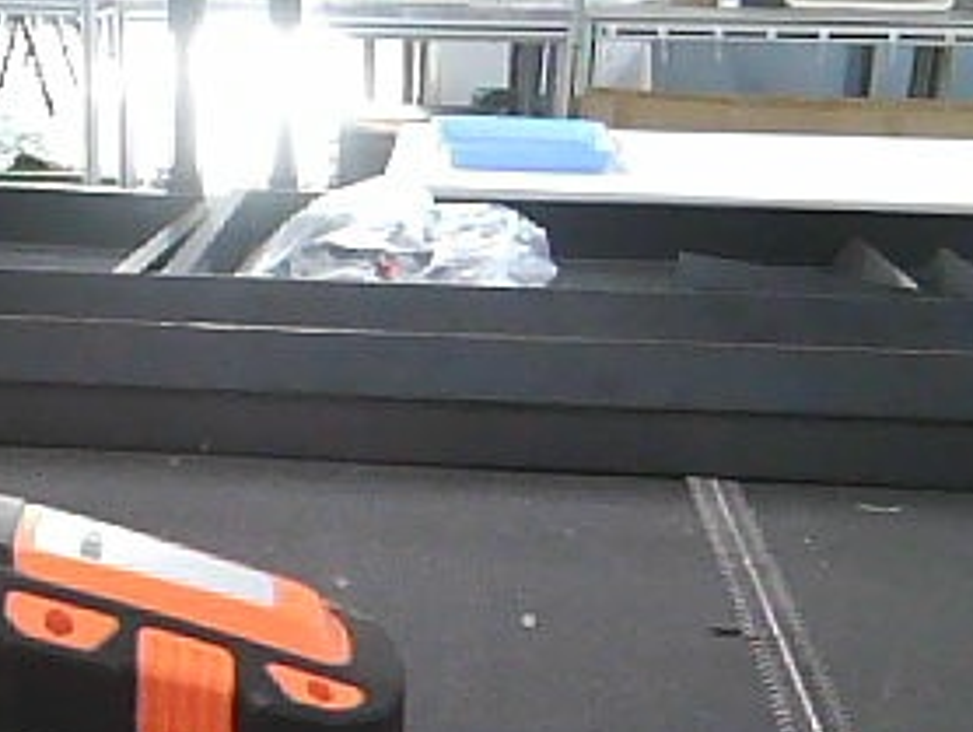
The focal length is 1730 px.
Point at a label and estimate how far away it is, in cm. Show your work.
Position in the image: (57, 534)
Edges: (30, 526), (274, 587)
Apparent size = sqrt((274 - 30)^2 + (587 - 526)^2) = 252 px
True size ≈ 5.6 cm
Distance = focal length * true size / apparent size = 1730 * 5.6 / 252 = 38.4 cm
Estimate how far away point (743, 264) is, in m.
2.001
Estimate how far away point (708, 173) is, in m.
2.296
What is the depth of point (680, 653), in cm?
75.4
